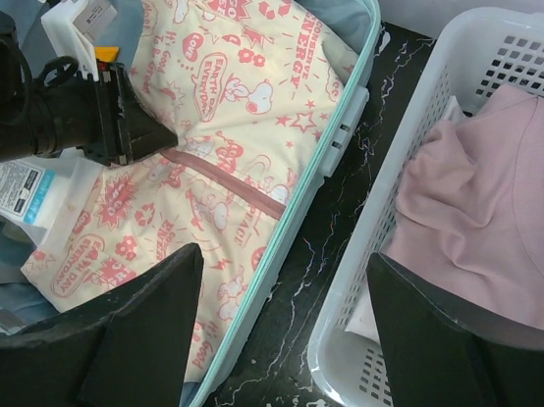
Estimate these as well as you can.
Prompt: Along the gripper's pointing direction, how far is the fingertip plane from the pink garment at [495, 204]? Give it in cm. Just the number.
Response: 13.8

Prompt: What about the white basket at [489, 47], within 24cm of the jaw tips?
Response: no

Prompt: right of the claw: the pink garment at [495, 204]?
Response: yes

